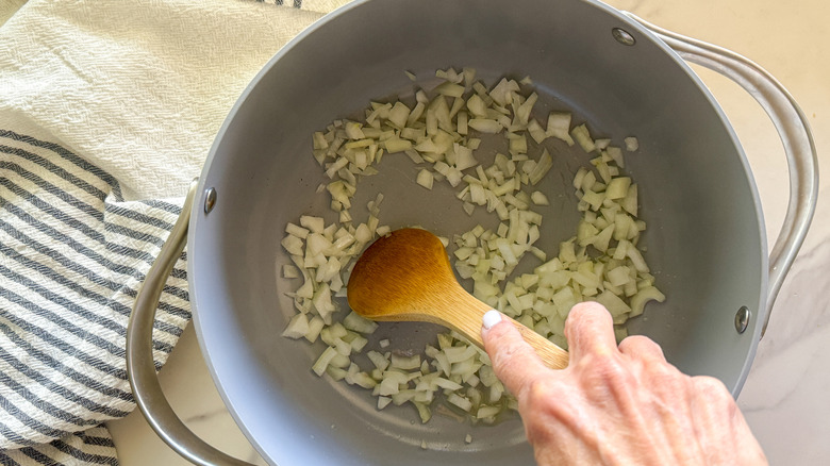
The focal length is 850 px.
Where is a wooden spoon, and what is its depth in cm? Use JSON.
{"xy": [426, 290], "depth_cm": 46.0}
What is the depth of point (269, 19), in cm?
48.4
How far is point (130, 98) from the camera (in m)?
0.47
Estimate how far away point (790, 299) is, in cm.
49.6
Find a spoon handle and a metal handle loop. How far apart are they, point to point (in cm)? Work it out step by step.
Spoon handle: pixel (471, 328), depth ≈ 43.7 cm
Metal handle loop: pixel (785, 130), depth ≈ 41.6 cm
Gap across the image ≈ 18.1 cm
Depth gap = 43.7 - 41.6 = 2.1 cm
Straight-line distance = √(gap across the image² + depth gap²) = √(18.1² + 2.1²) = 18.2 cm
